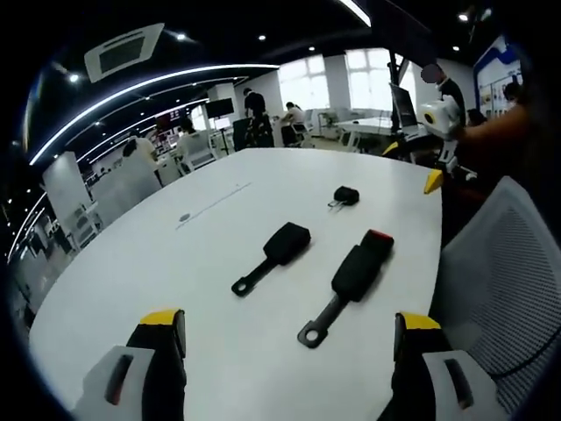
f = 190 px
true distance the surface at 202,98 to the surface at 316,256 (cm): 710
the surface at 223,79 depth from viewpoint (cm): 433
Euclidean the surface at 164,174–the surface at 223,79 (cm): 432
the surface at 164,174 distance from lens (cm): 238
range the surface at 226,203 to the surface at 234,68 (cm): 582
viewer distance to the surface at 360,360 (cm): 16
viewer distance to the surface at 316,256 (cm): 30
